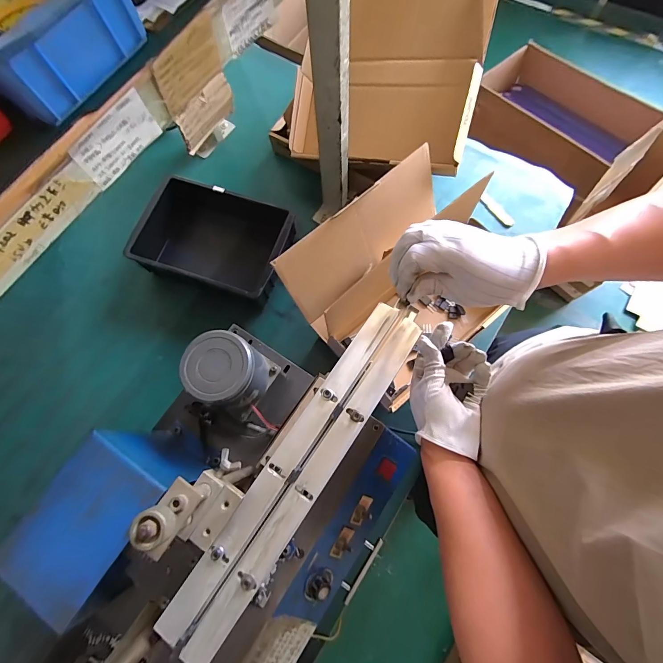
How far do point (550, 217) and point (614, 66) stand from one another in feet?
6.403

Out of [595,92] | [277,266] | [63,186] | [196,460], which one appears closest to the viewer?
[63,186]

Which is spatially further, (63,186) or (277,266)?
(277,266)

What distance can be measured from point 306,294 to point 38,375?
0.587m

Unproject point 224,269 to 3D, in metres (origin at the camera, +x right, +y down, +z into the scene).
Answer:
(-0.233, -0.135, 0.749)

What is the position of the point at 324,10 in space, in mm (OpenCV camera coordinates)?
(-8, -388, 414)

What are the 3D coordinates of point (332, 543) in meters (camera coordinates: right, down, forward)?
(0.001, 0.270, 0.435)

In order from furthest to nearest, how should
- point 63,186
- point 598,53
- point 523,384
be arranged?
point 598,53
point 523,384
point 63,186

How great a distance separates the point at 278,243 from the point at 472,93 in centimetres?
42.6

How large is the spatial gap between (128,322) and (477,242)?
0.695m

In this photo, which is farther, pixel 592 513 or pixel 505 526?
pixel 505 526

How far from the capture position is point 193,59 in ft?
1.093

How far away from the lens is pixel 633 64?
6.144 feet

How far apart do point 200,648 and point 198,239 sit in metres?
0.669

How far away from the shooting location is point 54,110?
27.1cm

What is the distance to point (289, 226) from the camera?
705 mm

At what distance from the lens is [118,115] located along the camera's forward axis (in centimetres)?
30.6

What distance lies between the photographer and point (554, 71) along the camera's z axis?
1059 millimetres

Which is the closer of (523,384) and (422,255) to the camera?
(422,255)

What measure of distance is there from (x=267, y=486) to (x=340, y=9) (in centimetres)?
53.9

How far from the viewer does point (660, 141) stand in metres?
1.257

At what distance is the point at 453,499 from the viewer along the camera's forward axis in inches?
13.61

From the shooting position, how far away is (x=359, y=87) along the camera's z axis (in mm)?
676
